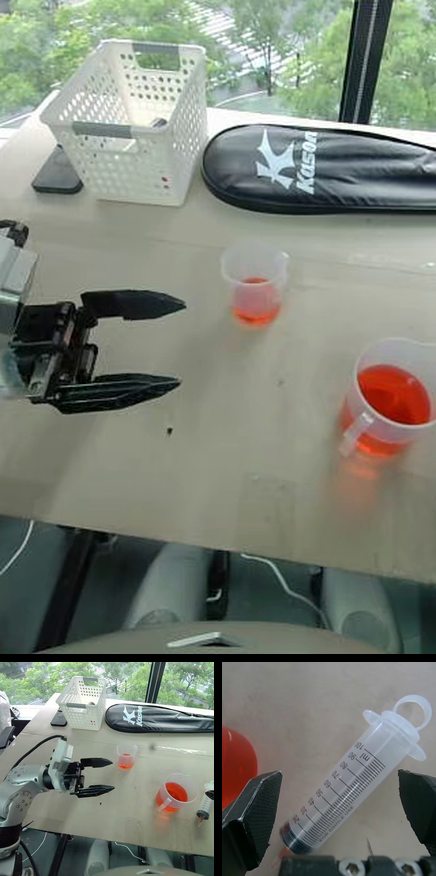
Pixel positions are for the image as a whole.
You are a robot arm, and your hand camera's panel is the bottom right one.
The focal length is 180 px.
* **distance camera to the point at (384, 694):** 15.0 cm.
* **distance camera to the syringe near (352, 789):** 12.4 cm.
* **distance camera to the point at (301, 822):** 13.2 cm.
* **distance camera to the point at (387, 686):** 15.0 cm.
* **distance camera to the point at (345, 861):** 5.7 cm.
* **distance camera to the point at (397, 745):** 11.9 cm.
